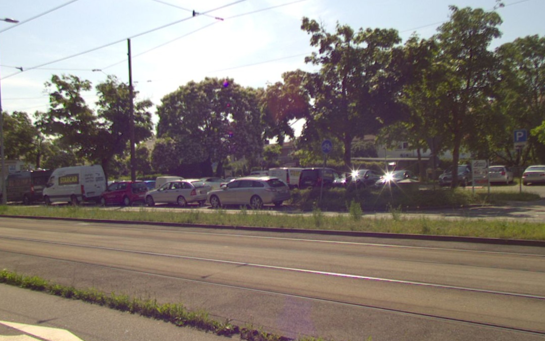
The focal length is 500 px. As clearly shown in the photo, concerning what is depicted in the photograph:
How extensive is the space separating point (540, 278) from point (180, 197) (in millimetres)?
21943

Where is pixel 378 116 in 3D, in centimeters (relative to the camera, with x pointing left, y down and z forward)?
(-504, -251, 2471)

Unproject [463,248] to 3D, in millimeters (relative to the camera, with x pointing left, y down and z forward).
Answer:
(-3580, 1427, 9762)

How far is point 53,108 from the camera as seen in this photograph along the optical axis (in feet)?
126

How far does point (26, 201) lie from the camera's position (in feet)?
121

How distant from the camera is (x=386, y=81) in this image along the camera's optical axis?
2280cm

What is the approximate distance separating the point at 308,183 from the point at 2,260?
24.5 m

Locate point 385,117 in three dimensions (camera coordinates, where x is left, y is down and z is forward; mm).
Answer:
(-5212, -2386, 24109)

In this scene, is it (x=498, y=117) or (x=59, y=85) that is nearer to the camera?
(x=498, y=117)

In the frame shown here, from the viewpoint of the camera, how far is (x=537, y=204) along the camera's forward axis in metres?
21.4

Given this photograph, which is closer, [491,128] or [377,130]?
[377,130]

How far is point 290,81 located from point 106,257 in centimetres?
1761

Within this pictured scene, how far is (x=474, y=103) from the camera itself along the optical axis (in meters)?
27.1

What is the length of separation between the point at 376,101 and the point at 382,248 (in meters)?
14.0

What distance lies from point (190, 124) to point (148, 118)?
951 inches

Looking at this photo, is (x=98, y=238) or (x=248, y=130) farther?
(x=248, y=130)

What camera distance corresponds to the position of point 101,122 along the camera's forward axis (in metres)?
36.0

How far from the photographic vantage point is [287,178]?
112ft

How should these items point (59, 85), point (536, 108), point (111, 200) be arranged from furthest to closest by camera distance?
point (536, 108), point (59, 85), point (111, 200)

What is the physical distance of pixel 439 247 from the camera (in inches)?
397

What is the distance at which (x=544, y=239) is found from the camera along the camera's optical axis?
9.67 metres

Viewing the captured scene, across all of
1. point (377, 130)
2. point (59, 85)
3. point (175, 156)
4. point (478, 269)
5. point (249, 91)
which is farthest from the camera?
point (249, 91)

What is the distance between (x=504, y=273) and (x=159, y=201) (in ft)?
75.3
